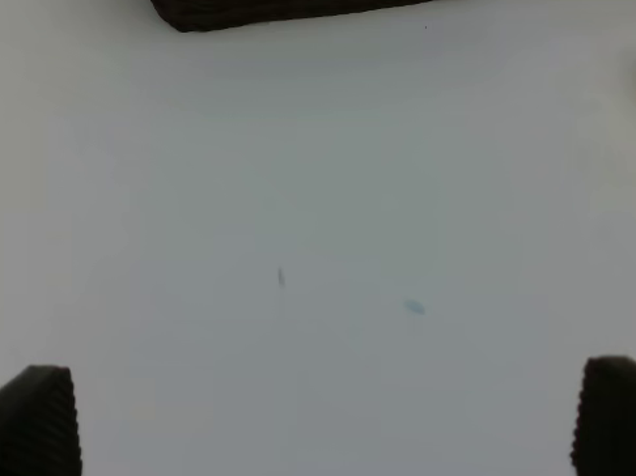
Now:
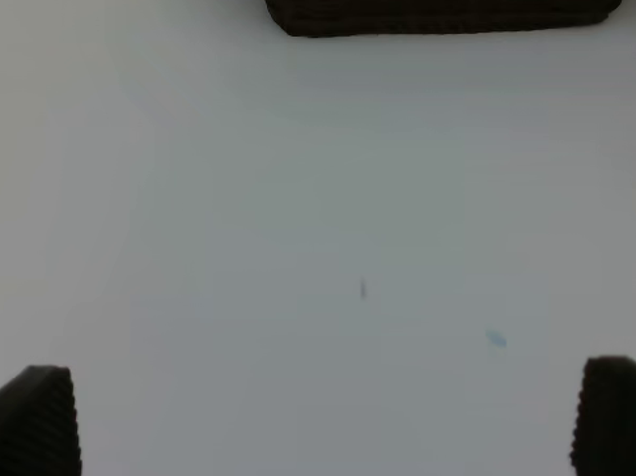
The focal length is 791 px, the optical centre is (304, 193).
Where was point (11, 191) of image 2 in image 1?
out of view
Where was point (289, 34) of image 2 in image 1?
[179, 30]
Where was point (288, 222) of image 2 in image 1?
[200, 221]
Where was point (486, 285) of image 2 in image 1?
[402, 258]
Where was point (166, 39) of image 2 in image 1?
[51, 49]
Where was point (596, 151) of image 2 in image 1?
[491, 114]
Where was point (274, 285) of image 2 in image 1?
[193, 286]
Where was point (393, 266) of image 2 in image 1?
[310, 251]
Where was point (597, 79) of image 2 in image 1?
[484, 44]
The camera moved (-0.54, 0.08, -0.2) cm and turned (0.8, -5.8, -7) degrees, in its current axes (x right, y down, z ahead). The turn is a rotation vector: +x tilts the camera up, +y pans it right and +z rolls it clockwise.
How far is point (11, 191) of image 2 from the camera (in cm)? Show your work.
Same point in image 1: out of view, so can't triangulate
Depth by eye ≈ 43.7 cm
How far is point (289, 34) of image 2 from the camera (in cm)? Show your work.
Same point in image 1: (179, 30)
Lens distortion: small
Corrected for the turn = (179, 30) rotated by (-0.8, 5.8, 7) degrees = (280, 34)
Parallax in x = 280 − 289 = -9 px, too small to triangulate
Depth by eye ≈ 52.4 cm
